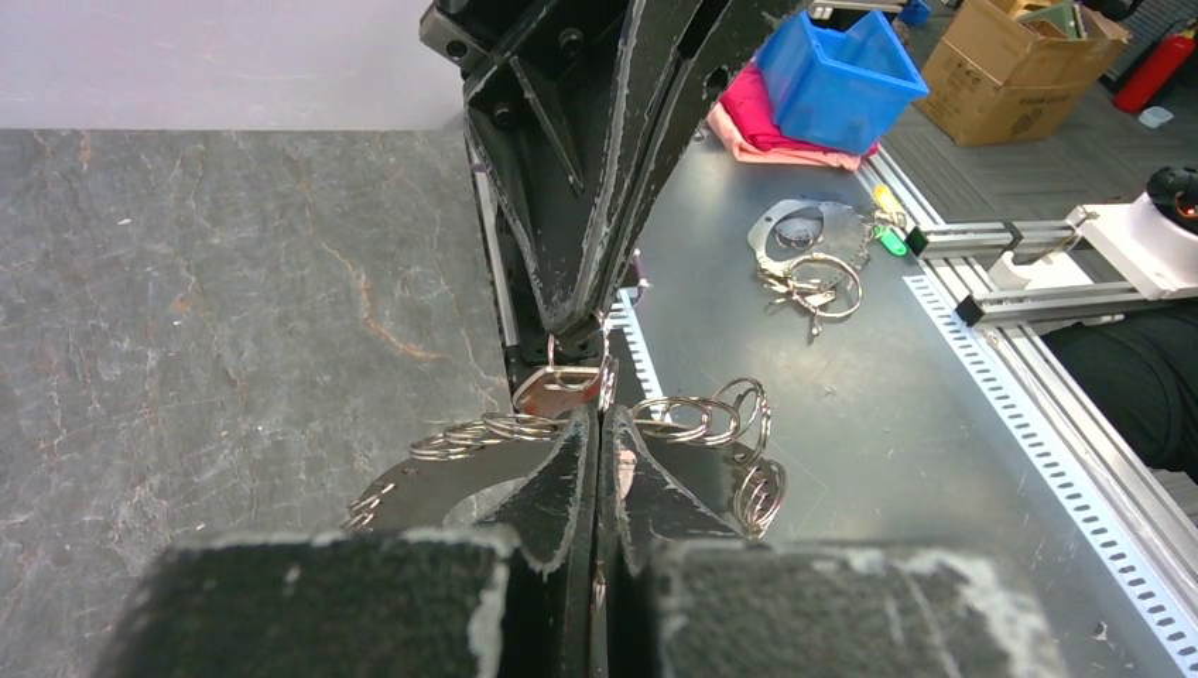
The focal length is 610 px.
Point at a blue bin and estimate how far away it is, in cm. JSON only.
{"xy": [842, 76], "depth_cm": 73.0}
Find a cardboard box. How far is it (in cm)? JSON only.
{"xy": [1009, 74], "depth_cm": 241.0}
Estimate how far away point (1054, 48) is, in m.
2.359
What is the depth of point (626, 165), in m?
0.155
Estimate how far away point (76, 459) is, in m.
0.425
